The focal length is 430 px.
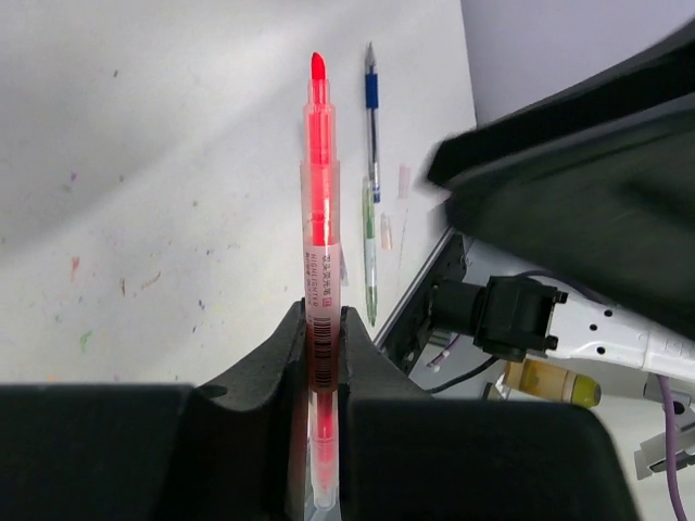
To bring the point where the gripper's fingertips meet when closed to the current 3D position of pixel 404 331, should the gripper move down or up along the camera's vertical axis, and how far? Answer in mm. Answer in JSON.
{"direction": "down", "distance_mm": 59}

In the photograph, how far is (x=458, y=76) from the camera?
0.525 metres

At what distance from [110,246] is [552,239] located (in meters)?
0.210

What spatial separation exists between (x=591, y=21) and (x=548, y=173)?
54.8 cm

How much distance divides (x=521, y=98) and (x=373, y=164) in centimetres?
32.6

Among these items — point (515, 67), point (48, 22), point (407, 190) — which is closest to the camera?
point (48, 22)

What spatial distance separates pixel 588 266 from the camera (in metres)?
0.092

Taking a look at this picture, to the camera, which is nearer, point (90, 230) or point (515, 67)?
point (90, 230)

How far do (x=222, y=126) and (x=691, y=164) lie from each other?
24.0 centimetres

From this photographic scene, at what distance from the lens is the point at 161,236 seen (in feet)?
0.789

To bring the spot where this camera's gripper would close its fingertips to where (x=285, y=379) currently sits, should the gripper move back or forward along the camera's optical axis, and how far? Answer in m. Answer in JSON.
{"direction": "back", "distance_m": 0.065}

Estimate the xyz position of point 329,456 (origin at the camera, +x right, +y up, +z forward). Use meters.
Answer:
(-0.005, -0.061, 0.133)

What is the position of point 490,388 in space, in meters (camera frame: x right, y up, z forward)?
(0.275, -0.238, 0.807)

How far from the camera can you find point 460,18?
19.93 inches

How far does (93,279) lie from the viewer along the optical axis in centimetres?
21.5

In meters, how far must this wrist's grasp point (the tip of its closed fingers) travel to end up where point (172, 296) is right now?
0.141

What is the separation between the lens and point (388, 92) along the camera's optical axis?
0.402m

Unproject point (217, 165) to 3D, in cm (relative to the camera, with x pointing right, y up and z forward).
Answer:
(-8.0, 6.1, 26.3)

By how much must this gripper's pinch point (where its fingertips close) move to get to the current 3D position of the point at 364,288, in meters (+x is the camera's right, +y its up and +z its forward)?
(0.024, -0.007, 0.268)

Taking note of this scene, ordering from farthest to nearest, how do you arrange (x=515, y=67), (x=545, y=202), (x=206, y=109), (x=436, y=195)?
(x=515, y=67)
(x=436, y=195)
(x=206, y=109)
(x=545, y=202)

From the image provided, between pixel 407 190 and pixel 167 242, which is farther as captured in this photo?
pixel 407 190

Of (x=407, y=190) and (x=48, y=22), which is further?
(x=407, y=190)

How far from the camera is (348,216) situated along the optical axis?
0.379 meters

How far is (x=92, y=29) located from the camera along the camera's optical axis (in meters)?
0.198

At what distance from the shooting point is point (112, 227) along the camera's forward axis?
218mm

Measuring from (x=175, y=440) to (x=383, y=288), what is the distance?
410 millimetres
